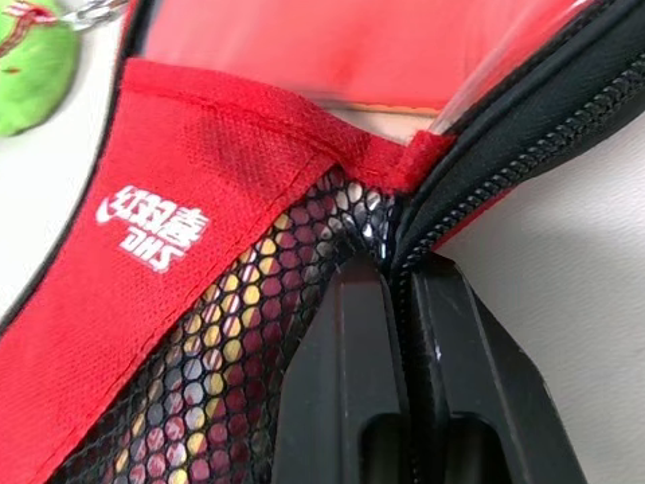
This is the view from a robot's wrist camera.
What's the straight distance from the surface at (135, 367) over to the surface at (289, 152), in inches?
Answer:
around 2.0in
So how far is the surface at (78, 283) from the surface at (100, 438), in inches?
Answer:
around 1.4in
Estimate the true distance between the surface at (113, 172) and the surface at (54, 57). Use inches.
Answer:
around 5.0in
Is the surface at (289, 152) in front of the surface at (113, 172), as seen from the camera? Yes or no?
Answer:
yes
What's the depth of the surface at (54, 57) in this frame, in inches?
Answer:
around 8.6in
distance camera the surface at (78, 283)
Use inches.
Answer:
around 4.8in
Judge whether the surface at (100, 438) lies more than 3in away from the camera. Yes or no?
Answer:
yes
